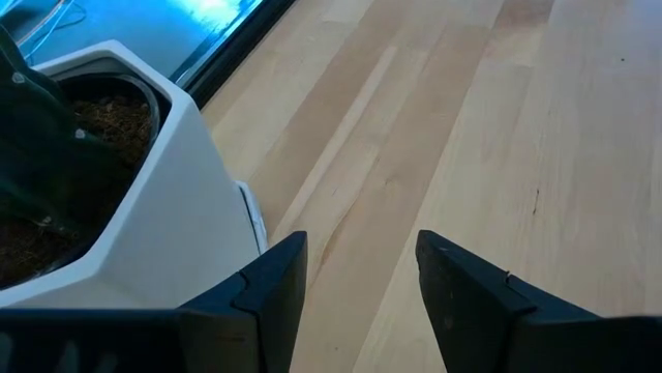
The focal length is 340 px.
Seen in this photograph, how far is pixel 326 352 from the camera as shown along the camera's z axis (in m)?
0.207

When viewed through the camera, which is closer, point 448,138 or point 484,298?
point 484,298

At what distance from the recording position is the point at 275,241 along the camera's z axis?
252mm

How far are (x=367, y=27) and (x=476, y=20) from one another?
0.114 metres

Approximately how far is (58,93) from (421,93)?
26.4cm

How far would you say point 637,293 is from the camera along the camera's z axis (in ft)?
0.649

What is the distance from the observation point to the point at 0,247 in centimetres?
14.0

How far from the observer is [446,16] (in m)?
0.361

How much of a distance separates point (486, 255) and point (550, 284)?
0.040 metres

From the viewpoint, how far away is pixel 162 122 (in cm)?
14.3

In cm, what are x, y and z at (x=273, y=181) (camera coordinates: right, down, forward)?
(-5.0, -0.7, 28.1)

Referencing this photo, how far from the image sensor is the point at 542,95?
0.285m

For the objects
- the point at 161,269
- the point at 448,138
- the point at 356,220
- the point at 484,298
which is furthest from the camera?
the point at 448,138

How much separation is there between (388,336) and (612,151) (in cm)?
21.6

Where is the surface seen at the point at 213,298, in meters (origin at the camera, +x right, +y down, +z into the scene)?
(-0.023, 0.021, 0.063)

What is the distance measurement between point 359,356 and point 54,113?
0.193 meters

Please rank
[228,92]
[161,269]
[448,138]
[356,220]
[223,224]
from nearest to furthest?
[161,269], [223,224], [356,220], [448,138], [228,92]

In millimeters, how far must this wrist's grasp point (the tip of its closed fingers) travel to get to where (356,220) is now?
142

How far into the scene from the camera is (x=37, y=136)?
4.72 inches

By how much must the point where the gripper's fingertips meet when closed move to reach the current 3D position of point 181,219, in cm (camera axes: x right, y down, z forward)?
(-7.5, -0.7, 3.3)

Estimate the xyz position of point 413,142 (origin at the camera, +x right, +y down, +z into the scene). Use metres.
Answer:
(0.066, -0.040, 0.280)

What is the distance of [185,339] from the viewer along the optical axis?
0.035 metres

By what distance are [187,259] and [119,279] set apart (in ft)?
0.129

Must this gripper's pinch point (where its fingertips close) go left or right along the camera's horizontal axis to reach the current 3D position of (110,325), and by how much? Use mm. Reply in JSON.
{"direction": "left", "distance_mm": 33}

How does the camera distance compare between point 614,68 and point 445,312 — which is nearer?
point 445,312

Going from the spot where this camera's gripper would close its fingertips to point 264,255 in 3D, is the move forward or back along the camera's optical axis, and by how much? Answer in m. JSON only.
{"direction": "back", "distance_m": 0.025}

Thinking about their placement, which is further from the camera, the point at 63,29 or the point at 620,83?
the point at 63,29
